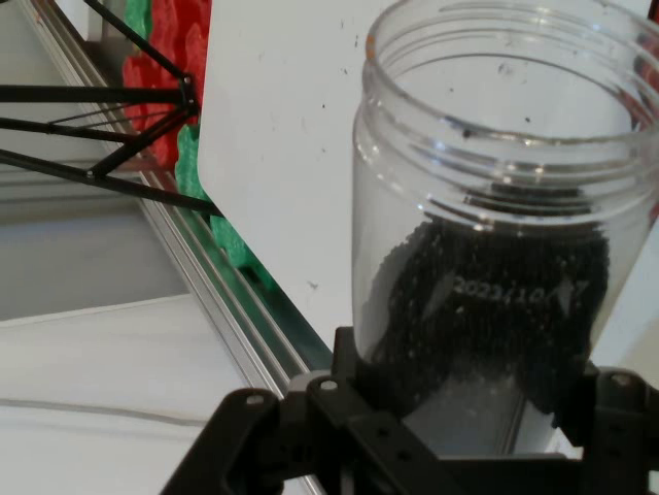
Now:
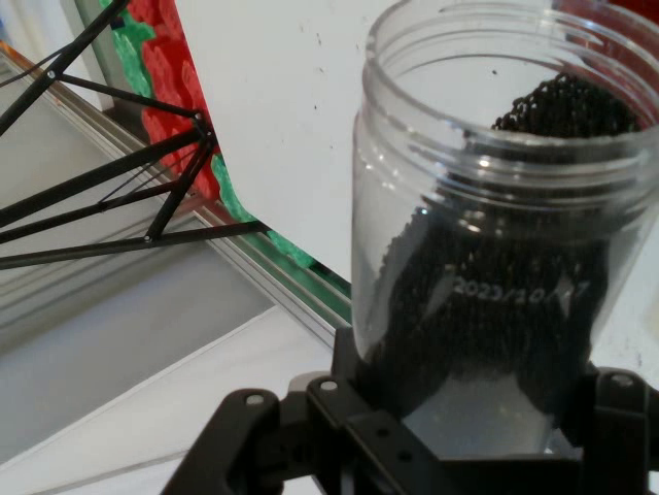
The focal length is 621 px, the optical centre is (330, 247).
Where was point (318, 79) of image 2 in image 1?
[339, 81]
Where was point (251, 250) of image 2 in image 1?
[186, 231]
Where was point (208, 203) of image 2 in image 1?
[158, 171]
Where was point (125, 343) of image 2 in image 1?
[17, 274]
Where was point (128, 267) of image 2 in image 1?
[50, 201]
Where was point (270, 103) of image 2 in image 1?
[276, 88]
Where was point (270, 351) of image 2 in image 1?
[167, 336]
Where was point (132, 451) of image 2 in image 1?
out of view
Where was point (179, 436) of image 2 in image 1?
[41, 388]
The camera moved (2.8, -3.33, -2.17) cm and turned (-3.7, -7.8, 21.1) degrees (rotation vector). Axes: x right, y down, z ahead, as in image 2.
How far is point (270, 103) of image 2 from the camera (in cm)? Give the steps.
Match in image 1: (276, 88)
Lens distortion: small
Corrected for the turn = (276, 88) rotated by (3.7, 7.8, -21.1) degrees = (297, 62)
Shift in y = 62 - 103 = -41 px
Pixels from centre = 62 - 247 = -185 px
Depth = (focal length · move down - pixels from centre · move ahead) / shift = (621 · (-3.33) - (-185) · (-2.17)) / (-41) = (-2067.93 - 401.45) / (-41) = -2469.38 / (-41) = 60.2 cm
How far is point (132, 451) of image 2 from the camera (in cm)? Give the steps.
Match in image 1: out of view, so can't triangulate
Depth by eye ≈ 75.3 cm
